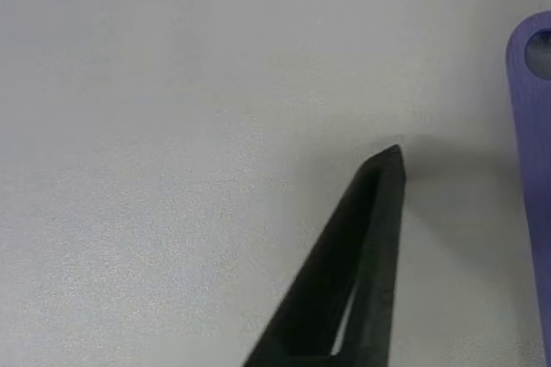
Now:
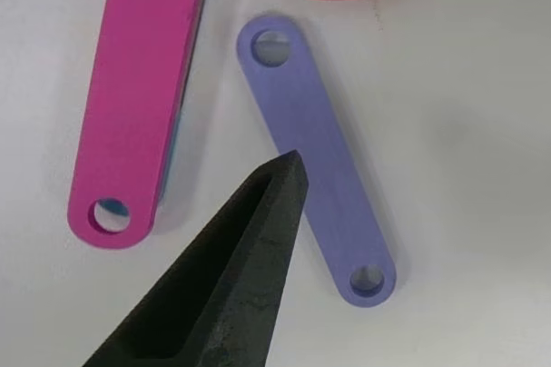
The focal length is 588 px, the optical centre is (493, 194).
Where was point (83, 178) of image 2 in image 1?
out of view
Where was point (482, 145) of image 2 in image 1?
out of view
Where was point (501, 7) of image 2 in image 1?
out of view
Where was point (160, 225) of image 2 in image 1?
out of view
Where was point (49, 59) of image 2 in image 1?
out of view
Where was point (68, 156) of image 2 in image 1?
out of view
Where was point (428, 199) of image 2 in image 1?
out of view
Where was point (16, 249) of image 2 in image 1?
out of view
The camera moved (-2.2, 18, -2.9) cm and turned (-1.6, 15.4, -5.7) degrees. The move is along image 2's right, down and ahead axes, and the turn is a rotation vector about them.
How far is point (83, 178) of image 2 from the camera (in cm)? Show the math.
In image 1: out of view, so can't triangulate
Depth: about 15.0 cm
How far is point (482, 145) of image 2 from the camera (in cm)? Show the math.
In image 1: out of view, so can't triangulate
Depth: about 18.2 cm
